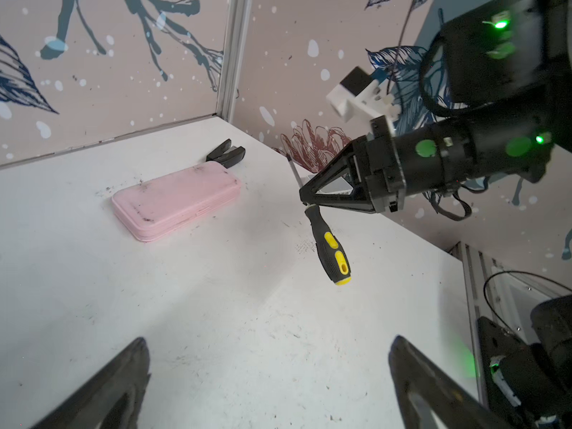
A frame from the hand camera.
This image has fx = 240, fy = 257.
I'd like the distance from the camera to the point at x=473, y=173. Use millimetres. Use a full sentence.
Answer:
Relative to the camera, the point at x=473, y=173 sits at a depth of 216 millimetres.
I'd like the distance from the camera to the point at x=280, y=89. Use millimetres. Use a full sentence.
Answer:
Relative to the camera, the point at x=280, y=89 sits at a depth of 648 millimetres.
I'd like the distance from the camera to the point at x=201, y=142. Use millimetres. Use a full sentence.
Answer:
Relative to the camera, the point at x=201, y=142 sits at a depth of 558 millimetres.
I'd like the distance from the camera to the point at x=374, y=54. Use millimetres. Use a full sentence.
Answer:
Relative to the camera, the point at x=374, y=54 sits at a depth of 518 millimetres.
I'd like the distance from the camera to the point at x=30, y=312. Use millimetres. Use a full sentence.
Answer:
Relative to the camera, the point at x=30, y=312 sits at a depth of 225 millimetres.
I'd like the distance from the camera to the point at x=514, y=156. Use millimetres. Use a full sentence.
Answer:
Relative to the camera, the point at x=514, y=156 sits at a depth of 202 millimetres.
